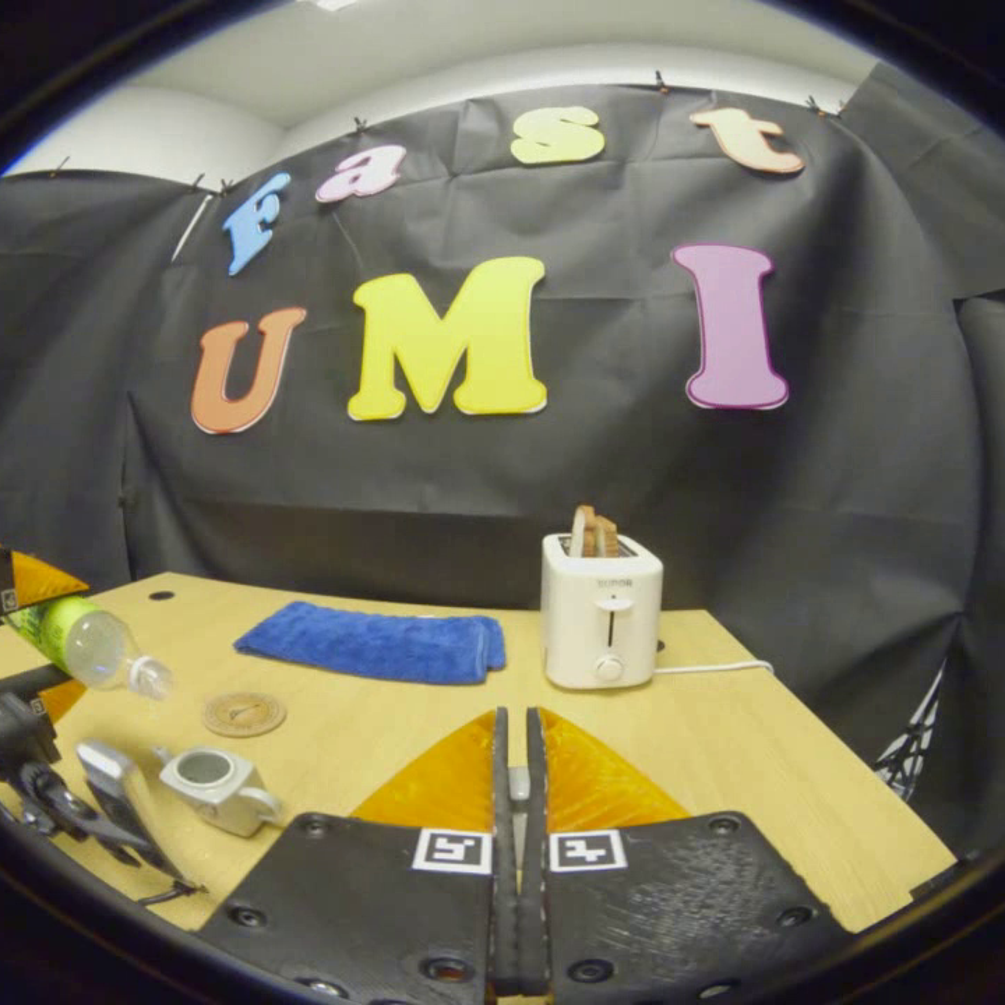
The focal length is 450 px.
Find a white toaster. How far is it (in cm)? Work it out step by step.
Location: (602, 591)
Edge pixels: (542, 610), (659, 613)
Size in pixels = sqrt((659 - 542)^2 + (613 - 610)^2) = 117 px
Real size: about 12.4 cm
Distance from the camera = focal length * real size / size in pixels = 450 * 12.4 / 117 = 47.7 cm
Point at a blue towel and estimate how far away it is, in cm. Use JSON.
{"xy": [434, 651], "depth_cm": 53.1}
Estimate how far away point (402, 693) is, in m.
0.451
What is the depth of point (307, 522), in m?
0.749
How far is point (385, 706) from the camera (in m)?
0.418
